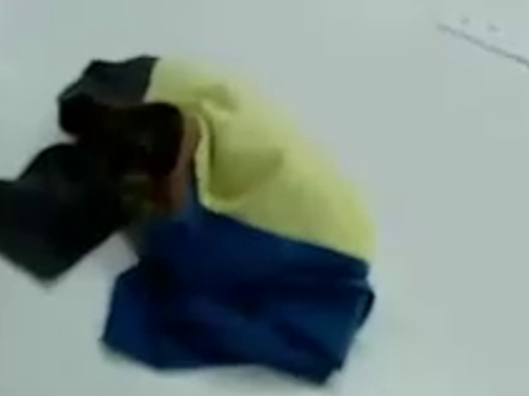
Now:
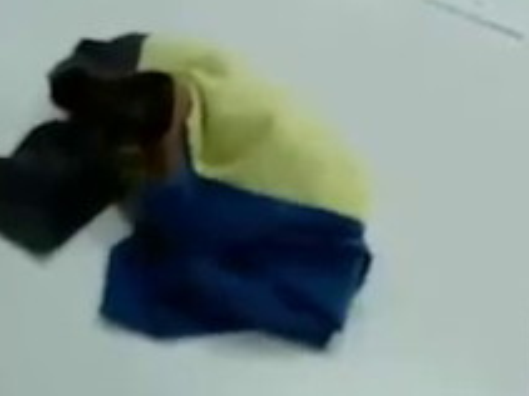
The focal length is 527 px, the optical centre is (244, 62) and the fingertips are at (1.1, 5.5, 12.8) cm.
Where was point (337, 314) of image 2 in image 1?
[337, 352]
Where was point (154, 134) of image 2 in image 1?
[161, 168]
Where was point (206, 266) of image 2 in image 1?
[211, 304]
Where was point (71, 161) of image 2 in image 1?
[76, 187]
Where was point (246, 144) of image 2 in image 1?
[254, 179]
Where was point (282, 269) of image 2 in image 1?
[284, 307]
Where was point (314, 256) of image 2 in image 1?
[317, 296]
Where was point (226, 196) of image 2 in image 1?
[231, 232]
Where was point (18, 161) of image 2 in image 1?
[24, 185]
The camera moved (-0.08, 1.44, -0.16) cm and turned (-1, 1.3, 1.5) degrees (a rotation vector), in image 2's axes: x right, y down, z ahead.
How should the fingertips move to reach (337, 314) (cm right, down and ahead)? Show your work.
In image 1: (337, 352)
Lens distortion: too large to triangulate
Estimated depth ≈ 22.2 cm
Right of the camera ≈ 4.3 cm
Down from the camera ≈ 11.7 cm
Offset = (right, down, depth) − fingertips = (4.3, 11.7, 22.2) − (1.1, 5.5, 12.8) = (3.2, 6.2, 9.4) cm
Would closing now pinch that exact spot? no
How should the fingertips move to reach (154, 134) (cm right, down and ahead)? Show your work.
In image 1: (161, 168)
Lens distortion: too large to triangulate
Estimated depth ≈ 28.3 cm
Right of the camera = (x − centre x) × depth ÷ focal length = (154 − 244) × 28.3 ÷ 527 = -4.8 cm
Down from the camera = (y − centre y) × depth ÷ focal length = (134 − 62) × 28.3 ÷ 527 = 3.9 cm
Offset = (right, down, depth) − fingertips = (-4.8, 3.9, 28.3) − (1.1, 5.5, 12.8) = (-5.9, -1.6, 15.5) cm
Would closing now pinch that exact spot? no
